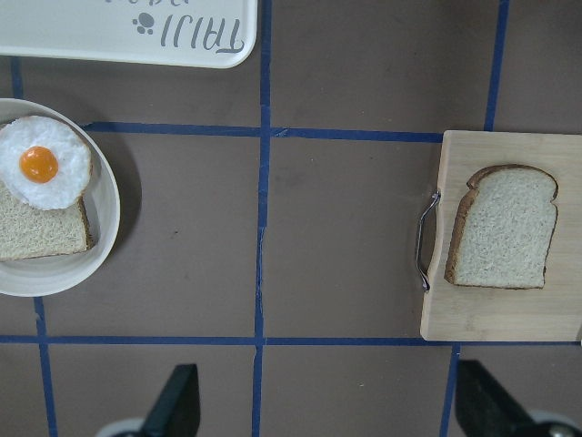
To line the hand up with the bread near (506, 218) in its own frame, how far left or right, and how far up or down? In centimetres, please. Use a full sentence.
The in-plane displacement from the gripper axis to the bread near (506, 218) amounts to 21.1 centimetres right and 2.6 centimetres up.
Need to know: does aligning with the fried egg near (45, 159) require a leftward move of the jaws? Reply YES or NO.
YES.
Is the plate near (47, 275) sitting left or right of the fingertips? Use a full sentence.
Relative to the end effector, the plate near (47, 275) falls on the left.
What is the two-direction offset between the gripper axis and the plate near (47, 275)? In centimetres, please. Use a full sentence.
The alignment correction needed for the plate near (47, 275) in the gripper frame is 27.1 centimetres left and 3.3 centimetres down.
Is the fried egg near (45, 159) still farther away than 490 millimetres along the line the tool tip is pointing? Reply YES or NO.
NO.
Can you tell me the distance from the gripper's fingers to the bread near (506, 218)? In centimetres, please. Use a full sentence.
The gap from the gripper tips to the bread near (506, 218) is around 36.0 centimetres.
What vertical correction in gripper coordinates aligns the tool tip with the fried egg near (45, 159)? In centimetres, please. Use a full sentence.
The up/down offset of the fried egg near (45, 159) from the tool axis, in gripper coordinates, is 8.6 centimetres up.
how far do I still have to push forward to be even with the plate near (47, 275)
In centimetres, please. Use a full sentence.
Ignoring sideways offset, the plate near (47, 275) is ahead of the fingertips along the tool axis by 28.1 centimetres.
